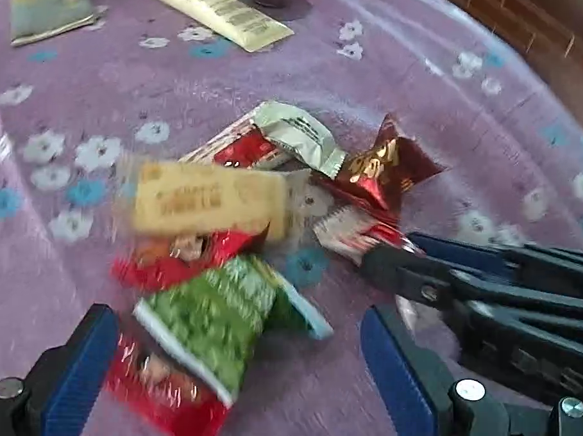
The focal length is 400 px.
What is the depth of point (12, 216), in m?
0.178
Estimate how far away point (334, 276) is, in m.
0.175
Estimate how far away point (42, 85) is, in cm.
23.9
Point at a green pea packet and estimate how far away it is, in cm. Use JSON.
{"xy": [208, 322], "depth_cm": 13.7}
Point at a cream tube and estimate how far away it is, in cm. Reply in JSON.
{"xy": [201, 2], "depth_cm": 28.7}
